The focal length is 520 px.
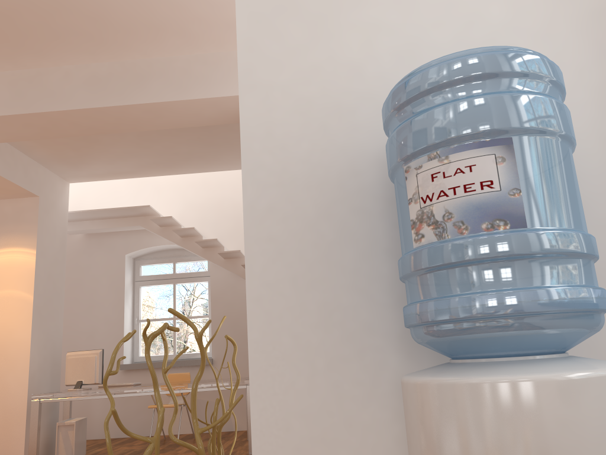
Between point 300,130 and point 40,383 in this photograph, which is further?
point 40,383

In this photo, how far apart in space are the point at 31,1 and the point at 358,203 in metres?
3.30

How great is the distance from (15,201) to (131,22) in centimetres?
346

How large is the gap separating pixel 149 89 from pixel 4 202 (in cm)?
319

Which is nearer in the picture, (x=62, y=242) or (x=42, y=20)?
(x=42, y=20)

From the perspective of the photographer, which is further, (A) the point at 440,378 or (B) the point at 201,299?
(B) the point at 201,299

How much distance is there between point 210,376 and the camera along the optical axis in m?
7.52

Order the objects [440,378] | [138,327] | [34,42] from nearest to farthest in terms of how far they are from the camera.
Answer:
[440,378] → [34,42] → [138,327]

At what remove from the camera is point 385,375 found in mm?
1265

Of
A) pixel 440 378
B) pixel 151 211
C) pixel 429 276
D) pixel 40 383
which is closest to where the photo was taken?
pixel 440 378

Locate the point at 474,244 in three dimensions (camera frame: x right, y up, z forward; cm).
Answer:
(29, -3, 90)

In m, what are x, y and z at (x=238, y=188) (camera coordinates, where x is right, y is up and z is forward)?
(-1.01, 0.60, 8.17)

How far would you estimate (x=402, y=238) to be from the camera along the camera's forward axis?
107cm

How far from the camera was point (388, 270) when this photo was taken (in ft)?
4.34

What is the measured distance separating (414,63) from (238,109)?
123 inches

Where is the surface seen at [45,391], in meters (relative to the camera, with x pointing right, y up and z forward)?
(-2.98, -1.89, 6.07)

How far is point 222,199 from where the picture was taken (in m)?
8.14

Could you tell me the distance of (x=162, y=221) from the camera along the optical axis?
7120 mm

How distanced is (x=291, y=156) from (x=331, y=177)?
12cm

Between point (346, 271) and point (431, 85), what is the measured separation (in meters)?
0.53

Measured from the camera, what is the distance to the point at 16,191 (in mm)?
6018

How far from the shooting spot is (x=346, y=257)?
1338 mm

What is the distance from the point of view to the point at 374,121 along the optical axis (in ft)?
4.66
